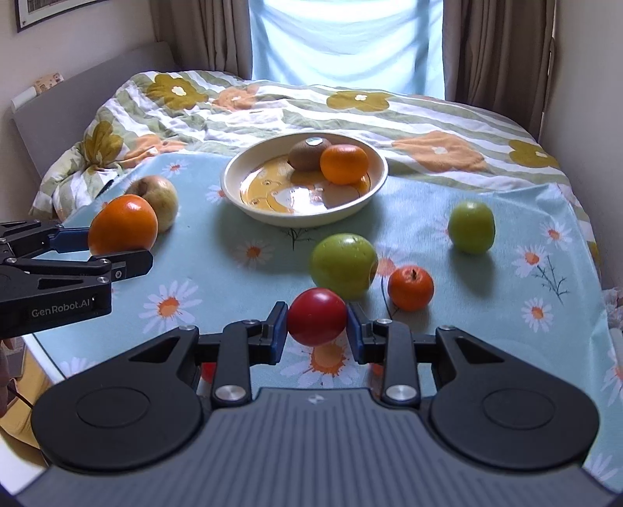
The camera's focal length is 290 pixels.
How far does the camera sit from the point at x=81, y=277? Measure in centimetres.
10.9 cm.

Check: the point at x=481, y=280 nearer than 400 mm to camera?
Yep.

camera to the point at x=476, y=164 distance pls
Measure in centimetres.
71.7 cm.

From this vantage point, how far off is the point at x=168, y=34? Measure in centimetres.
129.0 cm.

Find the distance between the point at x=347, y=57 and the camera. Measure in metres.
1.368 m.

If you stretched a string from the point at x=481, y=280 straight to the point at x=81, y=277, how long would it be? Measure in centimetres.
30.7 cm.

